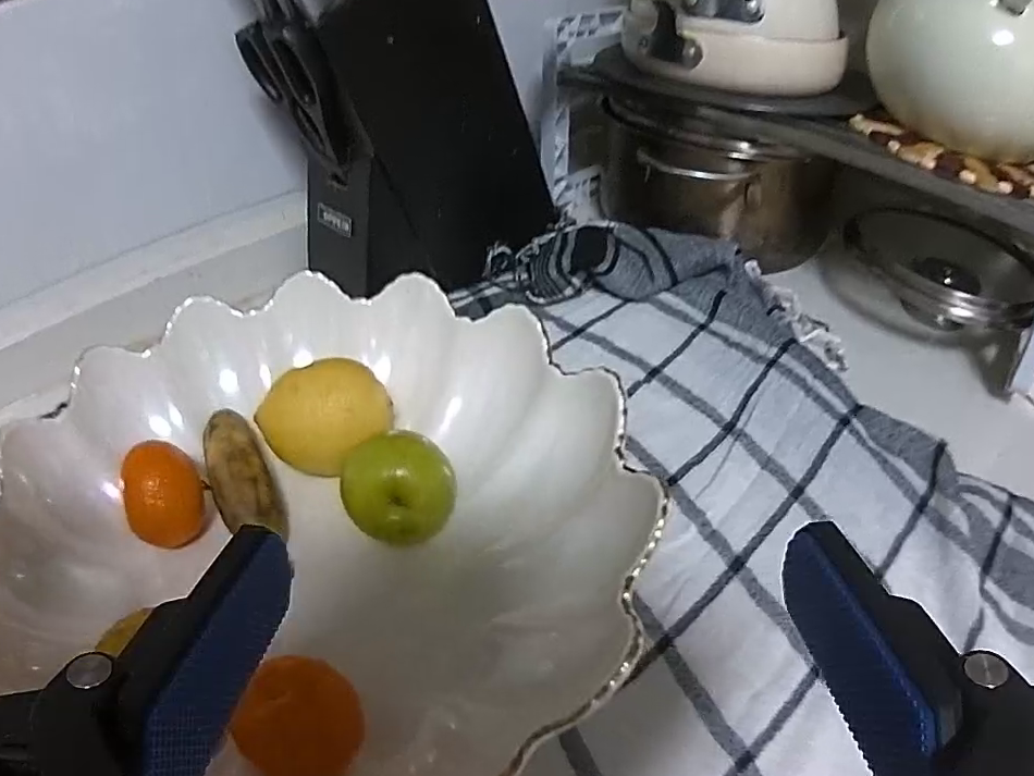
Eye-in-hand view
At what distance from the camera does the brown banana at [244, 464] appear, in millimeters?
280 millimeters.
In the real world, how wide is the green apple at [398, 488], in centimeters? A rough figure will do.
5 centimeters.
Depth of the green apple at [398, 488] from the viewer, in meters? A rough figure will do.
0.26 meters.
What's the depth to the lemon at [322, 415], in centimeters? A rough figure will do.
29 centimeters.
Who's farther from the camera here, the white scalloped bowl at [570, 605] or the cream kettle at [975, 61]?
The cream kettle.
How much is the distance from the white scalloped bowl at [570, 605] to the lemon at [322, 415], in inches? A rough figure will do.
5 inches.
